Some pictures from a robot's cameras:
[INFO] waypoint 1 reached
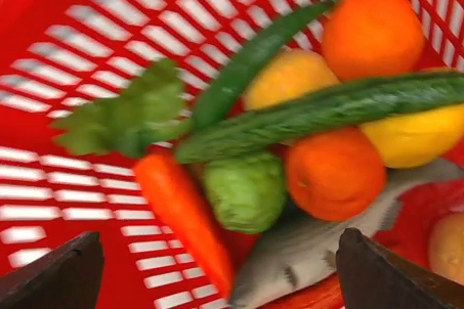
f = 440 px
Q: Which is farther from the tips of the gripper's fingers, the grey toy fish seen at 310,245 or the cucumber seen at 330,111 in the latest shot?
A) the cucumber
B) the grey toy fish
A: B)
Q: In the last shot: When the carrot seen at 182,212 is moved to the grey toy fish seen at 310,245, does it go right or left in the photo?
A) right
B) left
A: A)
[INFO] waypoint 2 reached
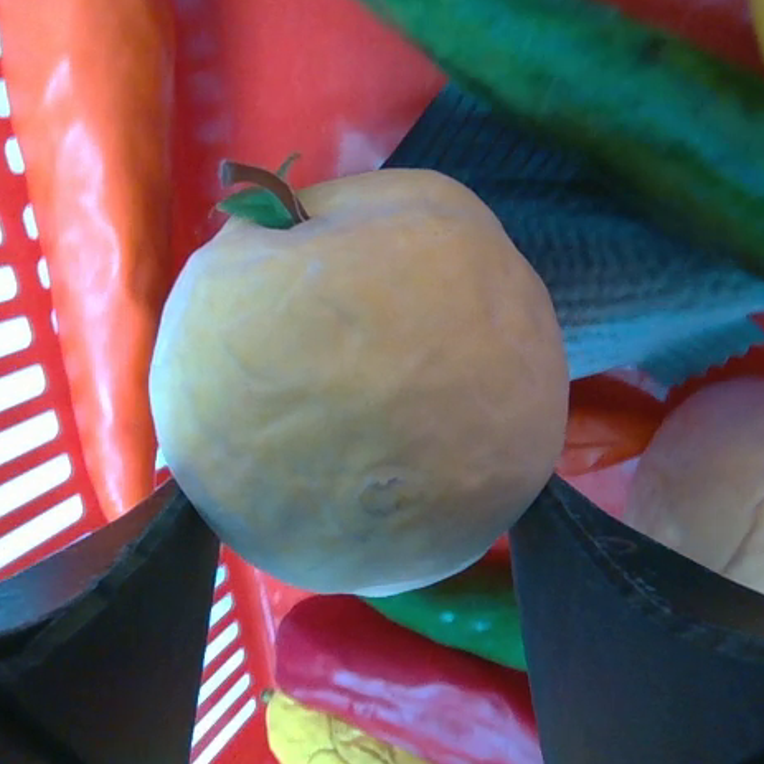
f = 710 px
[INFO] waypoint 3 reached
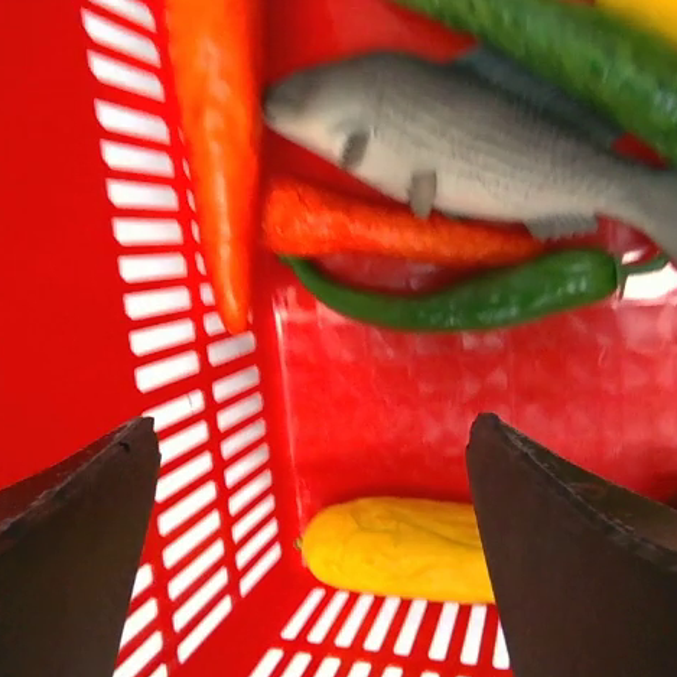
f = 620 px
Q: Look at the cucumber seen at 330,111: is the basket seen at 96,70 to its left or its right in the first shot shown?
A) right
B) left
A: B)
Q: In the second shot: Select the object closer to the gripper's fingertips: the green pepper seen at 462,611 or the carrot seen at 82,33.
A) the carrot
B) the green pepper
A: B)
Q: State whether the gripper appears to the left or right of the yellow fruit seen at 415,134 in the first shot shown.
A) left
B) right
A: A)
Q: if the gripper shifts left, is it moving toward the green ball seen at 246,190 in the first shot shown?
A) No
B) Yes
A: A)
